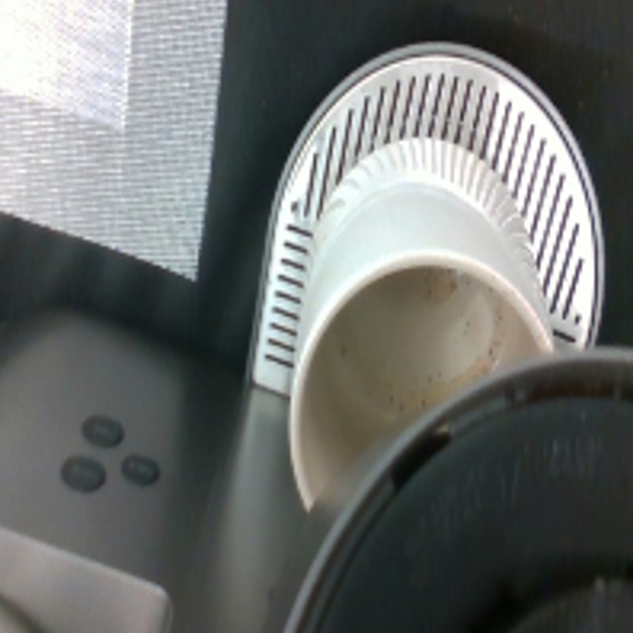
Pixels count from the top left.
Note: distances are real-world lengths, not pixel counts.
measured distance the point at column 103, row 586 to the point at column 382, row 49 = 0.189 m
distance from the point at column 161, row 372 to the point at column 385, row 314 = 0.105 m
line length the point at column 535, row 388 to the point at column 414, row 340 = 0.238 m
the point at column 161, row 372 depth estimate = 0.365 m
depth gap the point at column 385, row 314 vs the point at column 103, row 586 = 0.080 m
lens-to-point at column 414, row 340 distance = 0.356 m
